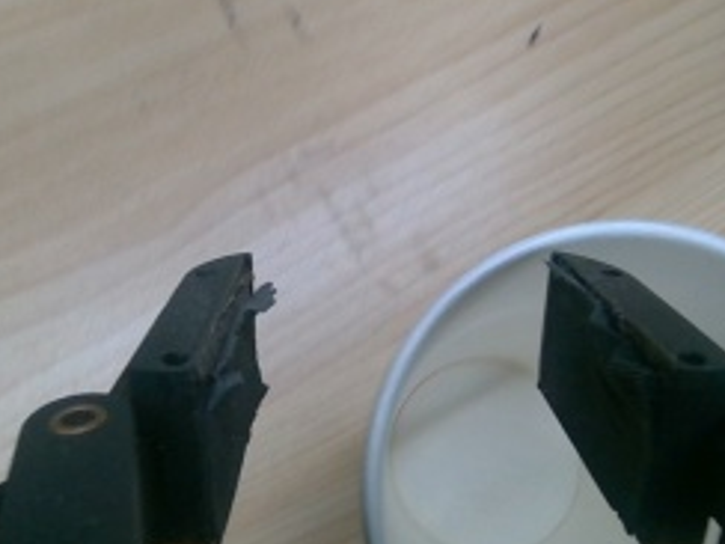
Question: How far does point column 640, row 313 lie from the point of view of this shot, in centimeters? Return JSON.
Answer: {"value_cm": 8.3}

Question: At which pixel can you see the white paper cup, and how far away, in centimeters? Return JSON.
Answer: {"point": [500, 453], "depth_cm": 21.2}

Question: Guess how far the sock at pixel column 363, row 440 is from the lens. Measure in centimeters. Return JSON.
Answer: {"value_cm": null}

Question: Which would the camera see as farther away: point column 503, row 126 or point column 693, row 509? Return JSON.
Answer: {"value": "point column 503, row 126"}

